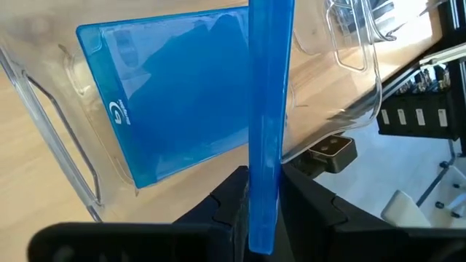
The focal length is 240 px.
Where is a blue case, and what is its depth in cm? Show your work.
Position in the image: (169, 61)
Endpoints: (161, 17), (179, 170)
Span in pixels = sqrt((179 - 161)**2 + (170 - 17)**2) = 154 px
True span ~ 14.2 cm
Depth = focal length * true span / span in pixels = 240 * 14.2 / 154 = 22.1 cm
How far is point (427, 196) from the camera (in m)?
2.456
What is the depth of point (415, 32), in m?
0.494
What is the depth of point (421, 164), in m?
2.256
